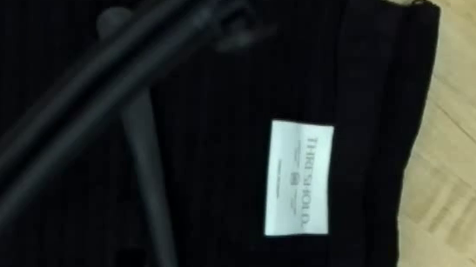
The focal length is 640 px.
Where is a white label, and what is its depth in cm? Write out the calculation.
Position in the image: (298, 141)
Opposite edges: (295, 234), (301, 123)
Apparent size = sqrt((301 - 295)^2 + (234 - 123)^2) = 111 px
Physical size: about 3.9 cm
Depth = focal length * physical size / apparent size = 640 * 3.9 / 111 = 22.5 cm
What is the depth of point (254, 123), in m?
0.217
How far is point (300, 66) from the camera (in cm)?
22.1
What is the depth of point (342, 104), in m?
0.226
